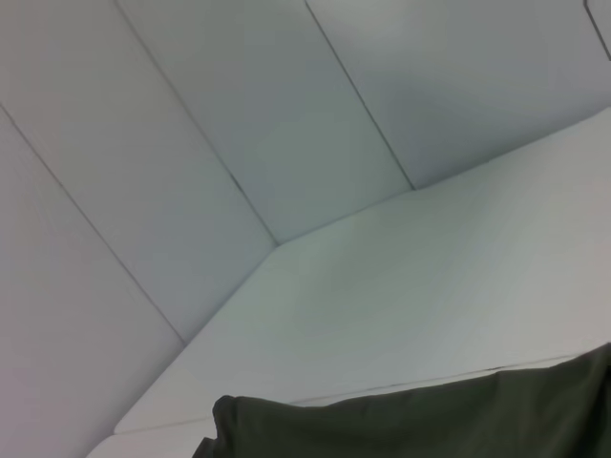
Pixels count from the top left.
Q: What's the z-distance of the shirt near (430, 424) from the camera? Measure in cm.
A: 48.4 cm
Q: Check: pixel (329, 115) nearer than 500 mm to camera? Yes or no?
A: no
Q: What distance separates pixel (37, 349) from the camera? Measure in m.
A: 0.974 m
